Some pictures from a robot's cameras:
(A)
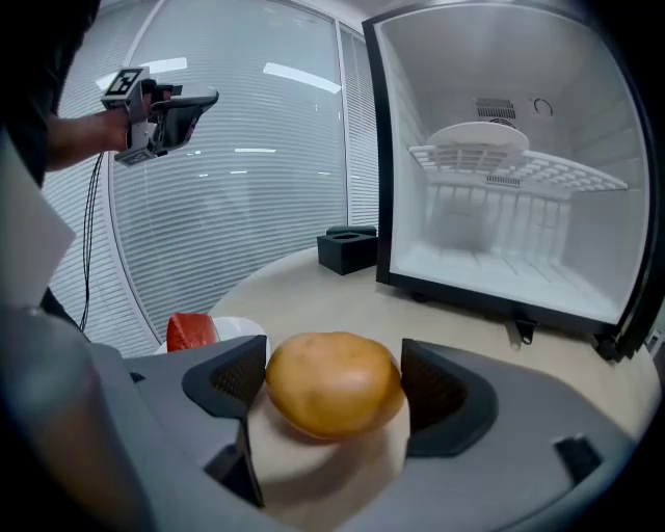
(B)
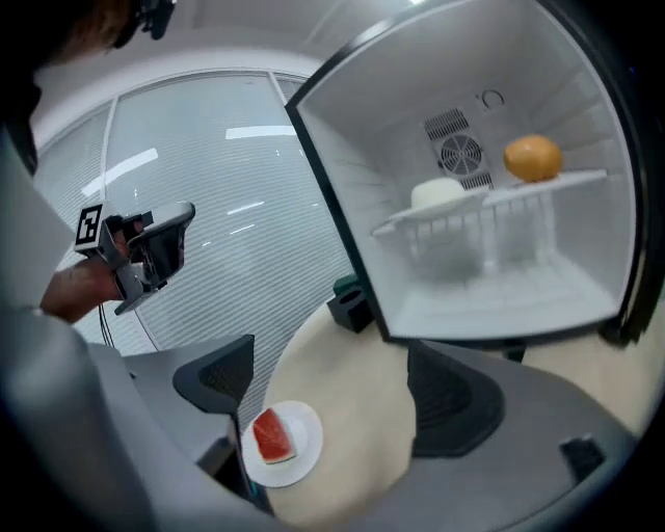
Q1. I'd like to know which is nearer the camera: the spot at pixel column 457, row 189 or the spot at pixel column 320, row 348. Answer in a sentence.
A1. That's the spot at pixel column 457, row 189.

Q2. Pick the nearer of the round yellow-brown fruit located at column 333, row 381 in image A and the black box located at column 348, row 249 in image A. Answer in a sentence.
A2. It looks like the round yellow-brown fruit is nearer.

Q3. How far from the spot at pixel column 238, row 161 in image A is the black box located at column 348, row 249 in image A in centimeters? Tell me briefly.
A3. Best guess: 58.1 cm.

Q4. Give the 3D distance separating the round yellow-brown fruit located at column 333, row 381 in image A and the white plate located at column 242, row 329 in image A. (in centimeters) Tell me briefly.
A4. Best guess: 17.2 cm.

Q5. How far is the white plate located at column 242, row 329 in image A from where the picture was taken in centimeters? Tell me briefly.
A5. Maybe 17.7 cm.

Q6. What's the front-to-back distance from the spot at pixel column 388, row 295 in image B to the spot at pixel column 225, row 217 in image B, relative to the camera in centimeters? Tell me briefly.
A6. About 35.3 cm.

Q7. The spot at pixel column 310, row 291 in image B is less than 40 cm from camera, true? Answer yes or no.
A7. No.

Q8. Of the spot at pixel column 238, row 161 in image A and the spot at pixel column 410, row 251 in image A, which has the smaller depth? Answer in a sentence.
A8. The spot at pixel column 410, row 251 in image A is closer to the camera.

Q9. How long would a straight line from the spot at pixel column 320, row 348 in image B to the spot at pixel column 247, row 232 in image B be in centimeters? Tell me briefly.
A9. roughly 58.7 cm

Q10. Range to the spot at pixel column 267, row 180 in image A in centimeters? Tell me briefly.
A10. Approximately 59.3 cm.

